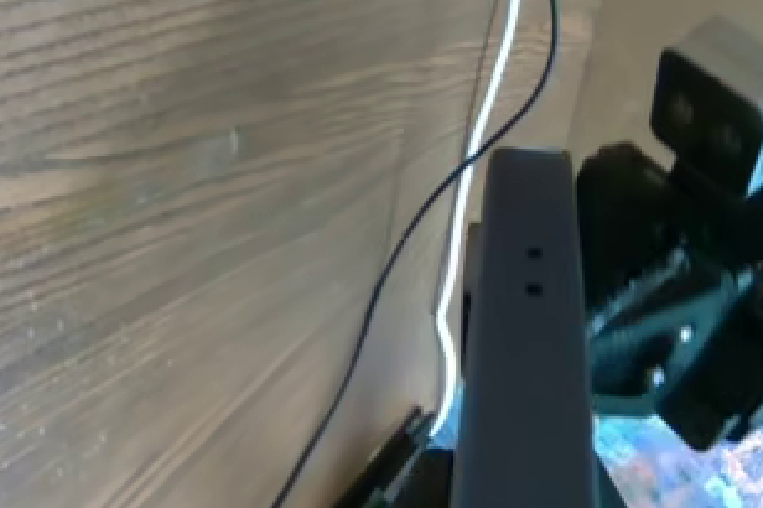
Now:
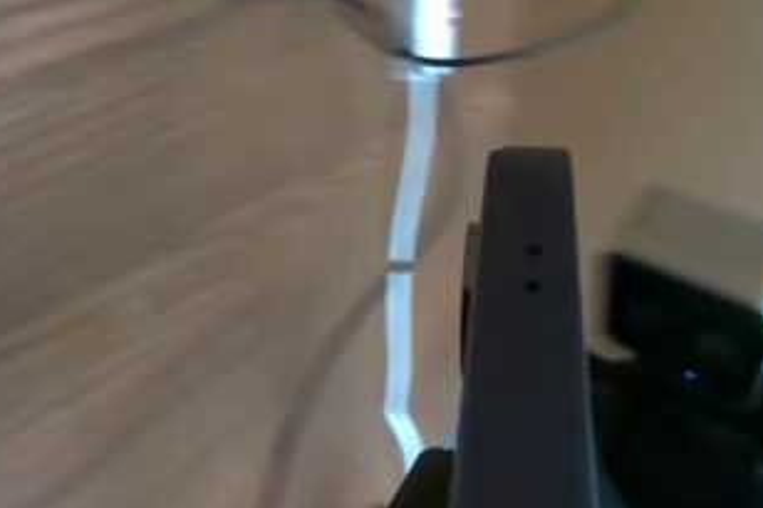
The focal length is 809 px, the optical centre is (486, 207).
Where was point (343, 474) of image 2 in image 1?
[386, 364]
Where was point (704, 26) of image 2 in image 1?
out of view
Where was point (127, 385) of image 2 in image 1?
[215, 219]
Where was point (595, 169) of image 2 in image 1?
hidden
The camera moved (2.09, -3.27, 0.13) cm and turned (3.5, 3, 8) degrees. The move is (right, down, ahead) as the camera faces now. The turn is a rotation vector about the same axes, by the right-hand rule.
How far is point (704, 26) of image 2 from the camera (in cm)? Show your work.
Match in image 1: out of view, so can't triangulate
Depth by eye ≈ 95.9 cm
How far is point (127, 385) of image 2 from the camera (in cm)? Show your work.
Match in image 1: (215, 219)
Lens distortion: small
With the camera's turn undone = (215, 219) rotated by (-3.5, -3, -8) degrees = (174, 311)
Parallax in y = 311 − 385 = -74 px
Pixels from centre = 311 − 207 = 104 px
Depth = (focal length × move down − pixels from centre × move ahead) / parallax = (809 × (-3.27) − 104 × 0.13) / (-74) = (-2645.43 − 13.52) / (-74) = -2658.95 / (-74) = 35.9 cm
